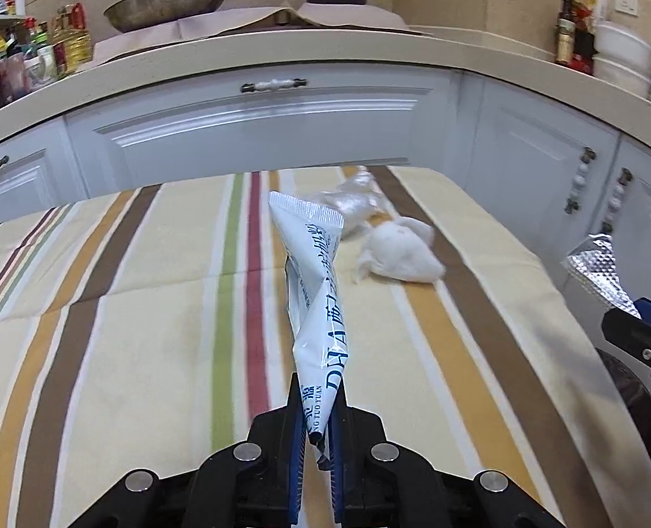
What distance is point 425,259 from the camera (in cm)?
23.4

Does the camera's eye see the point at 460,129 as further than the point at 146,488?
Yes

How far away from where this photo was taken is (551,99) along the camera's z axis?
1.495 ft

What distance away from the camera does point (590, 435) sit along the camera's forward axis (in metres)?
0.139

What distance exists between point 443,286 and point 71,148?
65.0 centimetres

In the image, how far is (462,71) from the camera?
0.644 meters

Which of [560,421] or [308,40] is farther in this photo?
[308,40]

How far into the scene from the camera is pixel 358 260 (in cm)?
24.8

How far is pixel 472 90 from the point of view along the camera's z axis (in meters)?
0.646

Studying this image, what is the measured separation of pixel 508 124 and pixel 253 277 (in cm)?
60.0

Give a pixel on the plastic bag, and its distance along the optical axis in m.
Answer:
[354,203], 0.279 m

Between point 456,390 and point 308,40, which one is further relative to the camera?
point 308,40

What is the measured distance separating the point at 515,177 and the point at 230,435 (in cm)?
66.7

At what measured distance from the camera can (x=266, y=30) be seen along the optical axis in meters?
0.537

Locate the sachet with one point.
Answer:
[315, 295]

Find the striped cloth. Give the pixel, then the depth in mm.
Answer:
(90, 330), 206 mm

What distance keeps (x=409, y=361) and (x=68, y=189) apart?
673 mm

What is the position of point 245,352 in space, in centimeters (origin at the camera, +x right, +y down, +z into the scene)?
(-4.7, 5.1, 19.6)

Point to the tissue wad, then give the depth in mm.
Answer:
(400, 255), 235 mm

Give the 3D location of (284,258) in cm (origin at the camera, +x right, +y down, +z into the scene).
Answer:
(-3.2, -0.4, 27.0)

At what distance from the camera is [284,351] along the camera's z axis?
0.645 ft
